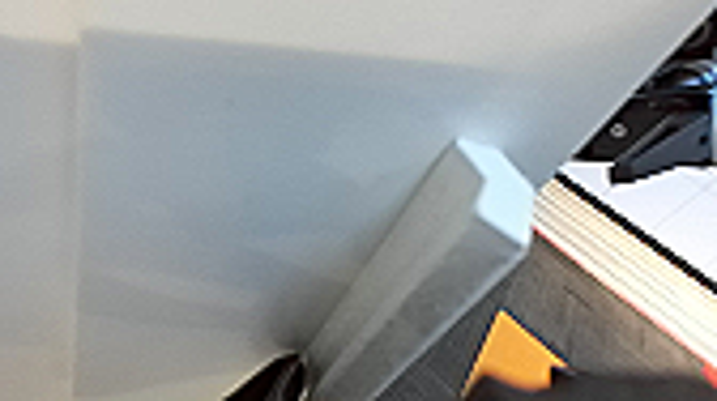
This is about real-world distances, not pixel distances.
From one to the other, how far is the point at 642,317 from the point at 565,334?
2.732 feet

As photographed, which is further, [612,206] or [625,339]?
[612,206]

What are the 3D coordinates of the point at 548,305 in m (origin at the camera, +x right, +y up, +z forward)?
(1.035, -0.499, 2.023)

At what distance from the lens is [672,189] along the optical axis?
118.72 inches

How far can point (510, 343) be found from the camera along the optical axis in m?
1.698

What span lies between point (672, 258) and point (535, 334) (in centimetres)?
213.7

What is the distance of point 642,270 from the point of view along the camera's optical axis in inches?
110.34

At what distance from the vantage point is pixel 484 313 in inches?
70.79

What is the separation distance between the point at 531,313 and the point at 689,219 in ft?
6.826

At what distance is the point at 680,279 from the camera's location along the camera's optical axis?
9.756 ft

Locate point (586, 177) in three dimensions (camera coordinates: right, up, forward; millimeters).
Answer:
(2106, 308, 3438)

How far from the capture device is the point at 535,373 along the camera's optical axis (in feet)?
5.173

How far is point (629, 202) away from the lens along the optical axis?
3.222 meters

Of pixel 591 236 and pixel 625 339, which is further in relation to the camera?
pixel 591 236

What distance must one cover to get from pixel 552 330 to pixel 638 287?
3.882 ft

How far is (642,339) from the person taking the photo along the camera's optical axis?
7.012 ft

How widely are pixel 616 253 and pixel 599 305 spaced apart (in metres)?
0.843

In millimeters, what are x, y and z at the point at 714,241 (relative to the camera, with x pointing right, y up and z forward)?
(2750, -228, 2889)

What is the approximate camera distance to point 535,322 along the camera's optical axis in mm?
1874

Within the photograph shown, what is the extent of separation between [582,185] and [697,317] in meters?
1.327
